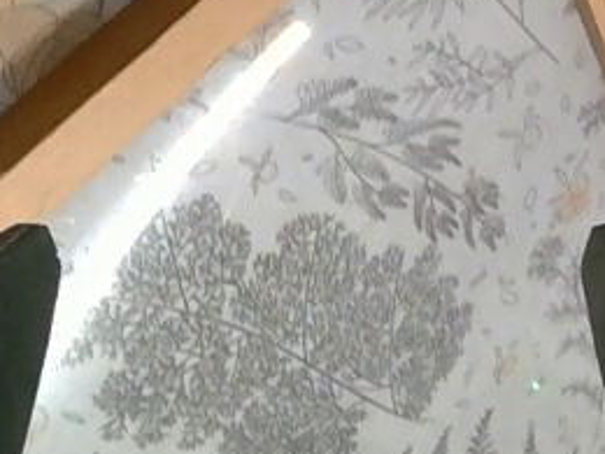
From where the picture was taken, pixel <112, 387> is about 27.0 cm away.
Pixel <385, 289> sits 31.1 cm from the camera.
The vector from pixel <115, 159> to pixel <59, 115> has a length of 2.7 cm.
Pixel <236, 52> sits 24.0 cm from the camera.
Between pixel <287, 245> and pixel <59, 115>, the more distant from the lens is pixel <287, 245>.
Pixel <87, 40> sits 21.8 cm from the camera.
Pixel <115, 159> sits 23.7 cm from the camera.
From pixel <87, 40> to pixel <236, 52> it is 3.8 cm.
